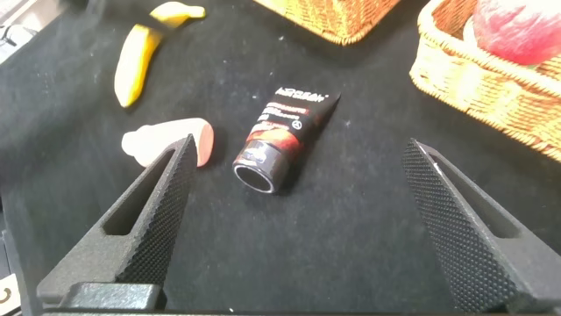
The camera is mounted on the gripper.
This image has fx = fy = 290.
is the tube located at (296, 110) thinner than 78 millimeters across Yes.
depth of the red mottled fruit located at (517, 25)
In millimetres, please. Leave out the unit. 178
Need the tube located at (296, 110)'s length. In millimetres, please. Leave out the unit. 120
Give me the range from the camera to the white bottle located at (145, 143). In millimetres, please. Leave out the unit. 325
